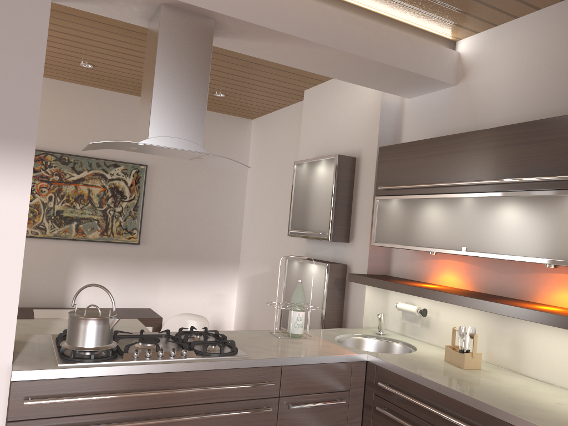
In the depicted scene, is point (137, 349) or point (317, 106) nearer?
point (137, 349)

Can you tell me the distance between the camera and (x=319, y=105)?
13.0 ft

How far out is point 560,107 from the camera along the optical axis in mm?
2309

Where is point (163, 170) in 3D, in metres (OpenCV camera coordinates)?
(-1.23, -0.43, 5.03)

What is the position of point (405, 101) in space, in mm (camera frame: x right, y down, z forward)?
(807, -744, 3274)

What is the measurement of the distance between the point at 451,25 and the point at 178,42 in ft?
4.99

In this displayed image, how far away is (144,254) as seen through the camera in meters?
4.94

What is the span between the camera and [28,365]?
1.84 metres

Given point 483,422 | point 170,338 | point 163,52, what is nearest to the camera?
point 483,422

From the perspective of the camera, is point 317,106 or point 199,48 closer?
point 199,48

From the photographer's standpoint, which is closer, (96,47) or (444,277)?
(444,277)

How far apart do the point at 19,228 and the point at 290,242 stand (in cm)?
284

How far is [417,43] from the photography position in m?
2.74

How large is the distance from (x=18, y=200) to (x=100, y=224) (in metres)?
3.01

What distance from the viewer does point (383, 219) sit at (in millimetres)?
2883

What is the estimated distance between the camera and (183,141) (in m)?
2.19

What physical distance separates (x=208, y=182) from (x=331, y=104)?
195cm

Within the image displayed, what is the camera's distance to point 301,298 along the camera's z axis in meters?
2.72

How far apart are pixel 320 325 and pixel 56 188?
2.82 m

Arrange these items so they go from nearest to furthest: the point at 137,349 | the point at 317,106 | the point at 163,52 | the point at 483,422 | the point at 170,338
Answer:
1. the point at 483,422
2. the point at 137,349
3. the point at 163,52
4. the point at 170,338
5. the point at 317,106

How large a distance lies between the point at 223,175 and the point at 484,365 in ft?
11.5

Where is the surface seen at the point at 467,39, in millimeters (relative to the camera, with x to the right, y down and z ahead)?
(1064, -1003, 2847)

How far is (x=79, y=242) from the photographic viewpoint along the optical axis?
4653mm
